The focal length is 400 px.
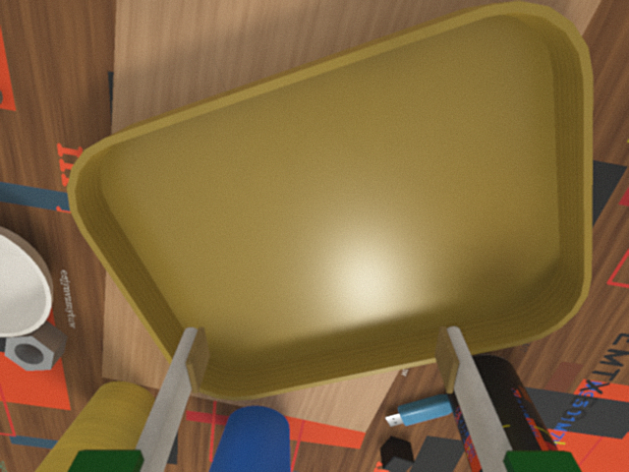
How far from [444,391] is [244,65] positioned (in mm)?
275

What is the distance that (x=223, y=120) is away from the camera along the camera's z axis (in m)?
0.215

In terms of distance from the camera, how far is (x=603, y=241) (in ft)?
0.812

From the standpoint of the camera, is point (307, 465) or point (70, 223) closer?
point (70, 223)

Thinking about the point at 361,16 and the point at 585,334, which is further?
the point at 585,334

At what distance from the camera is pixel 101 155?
0.717 feet

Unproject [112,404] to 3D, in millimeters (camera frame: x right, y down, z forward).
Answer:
(-151, 126, 297)

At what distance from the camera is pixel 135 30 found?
0.198 meters

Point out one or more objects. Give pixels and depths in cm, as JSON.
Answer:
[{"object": "USB stick", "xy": [420, 410], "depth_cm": 31.2}, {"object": "block", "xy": [396, 454], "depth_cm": 32.7}, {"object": "cup", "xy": [103, 424], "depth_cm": 28.1}, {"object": "nut", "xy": [29, 354], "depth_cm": 29.3}, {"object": "can", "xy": [507, 408], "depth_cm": 24.9}, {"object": "tray", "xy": [359, 204], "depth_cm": 23.6}]

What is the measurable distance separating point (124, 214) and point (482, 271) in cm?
22.8

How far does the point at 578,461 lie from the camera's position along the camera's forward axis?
353mm

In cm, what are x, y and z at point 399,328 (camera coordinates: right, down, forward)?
(6.0, 6.6, 28.1)

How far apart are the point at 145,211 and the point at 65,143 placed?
0.057 meters

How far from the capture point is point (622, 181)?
229 mm

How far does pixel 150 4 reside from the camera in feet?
0.631

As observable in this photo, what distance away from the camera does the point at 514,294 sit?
0.264 m

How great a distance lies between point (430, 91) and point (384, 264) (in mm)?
106

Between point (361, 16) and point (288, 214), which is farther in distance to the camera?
point (288, 214)
